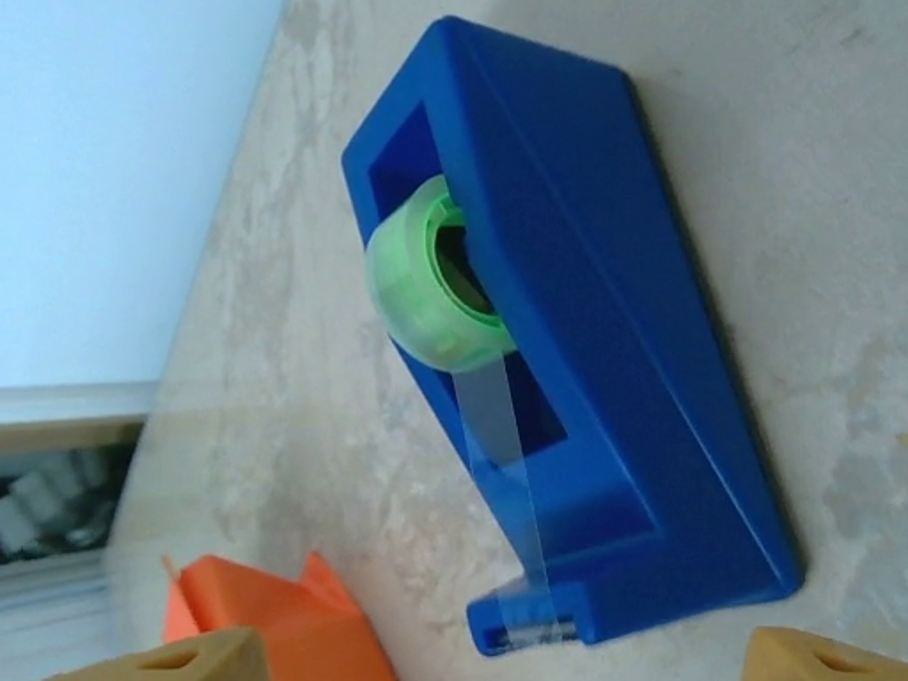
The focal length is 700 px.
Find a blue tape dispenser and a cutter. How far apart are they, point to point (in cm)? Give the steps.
Blue tape dispenser: pixel (630, 394), depth ≈ 15.6 cm
Cutter: pixel (532, 616), depth ≈ 14.8 cm
Difference across the image ≈ 5.2 cm
Depth difference = 15.6 - 14.8 = 0.8 cm
Distance = √(difference across the image² + depth difference²) = √(5.2² + 0.8²) = 5.3 cm
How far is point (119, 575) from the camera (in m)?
0.82
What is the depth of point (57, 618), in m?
0.85
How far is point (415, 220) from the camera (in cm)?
15.4
